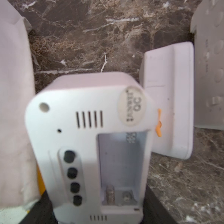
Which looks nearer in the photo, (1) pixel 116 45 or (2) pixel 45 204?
(2) pixel 45 204

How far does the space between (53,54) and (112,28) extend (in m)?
0.097

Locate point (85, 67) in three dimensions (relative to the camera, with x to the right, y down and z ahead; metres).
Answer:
(-0.041, -0.063, 0.184)

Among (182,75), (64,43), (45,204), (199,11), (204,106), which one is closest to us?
(45,204)

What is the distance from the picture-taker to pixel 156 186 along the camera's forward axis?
0.168 metres

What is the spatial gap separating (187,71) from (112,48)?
0.110m

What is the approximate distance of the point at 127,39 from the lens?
187mm

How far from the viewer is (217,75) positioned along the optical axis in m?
0.128

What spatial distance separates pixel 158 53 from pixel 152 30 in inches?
3.21

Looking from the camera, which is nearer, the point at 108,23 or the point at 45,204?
the point at 45,204

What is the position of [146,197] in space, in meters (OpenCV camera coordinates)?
(0.019, 0.046, 0.075)

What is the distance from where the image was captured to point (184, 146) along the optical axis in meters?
0.110

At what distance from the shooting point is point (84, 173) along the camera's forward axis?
0.194 ft

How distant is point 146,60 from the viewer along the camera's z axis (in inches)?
5.14

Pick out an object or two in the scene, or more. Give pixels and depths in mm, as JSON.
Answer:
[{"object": "flat white clock", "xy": [170, 93], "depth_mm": 118}, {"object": "white digital clock", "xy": [87, 124], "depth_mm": 51}]

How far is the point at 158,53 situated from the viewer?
128mm

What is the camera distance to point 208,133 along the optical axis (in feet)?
0.569

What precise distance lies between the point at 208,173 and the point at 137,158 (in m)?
0.151
